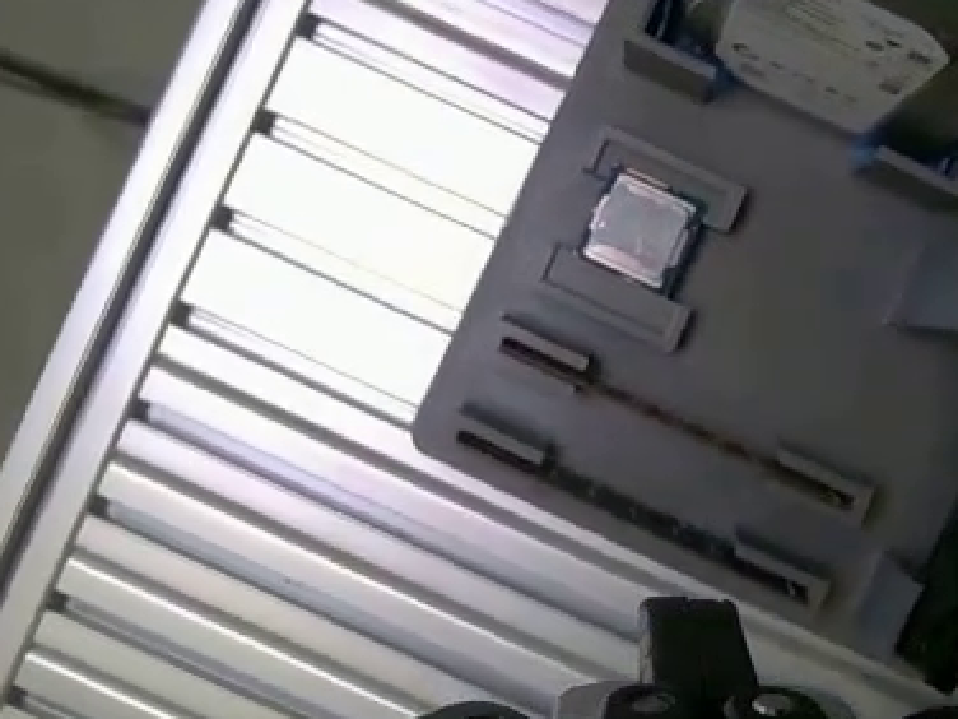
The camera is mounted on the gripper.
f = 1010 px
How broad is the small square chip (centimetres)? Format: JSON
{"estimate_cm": 3.5}
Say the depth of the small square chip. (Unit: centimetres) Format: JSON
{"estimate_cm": 35.6}
